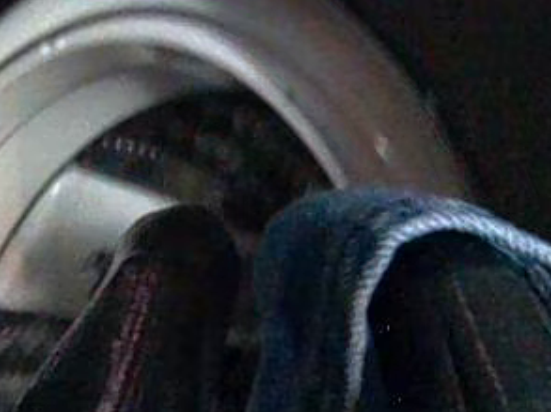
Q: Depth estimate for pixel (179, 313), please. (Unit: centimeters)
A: 7.5
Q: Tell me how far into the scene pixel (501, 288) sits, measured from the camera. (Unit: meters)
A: 0.073
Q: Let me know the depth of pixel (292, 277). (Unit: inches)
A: 3.6
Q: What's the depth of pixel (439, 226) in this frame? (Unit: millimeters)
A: 78
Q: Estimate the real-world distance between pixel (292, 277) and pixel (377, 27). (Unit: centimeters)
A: 15.5
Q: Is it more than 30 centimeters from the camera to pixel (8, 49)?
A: yes
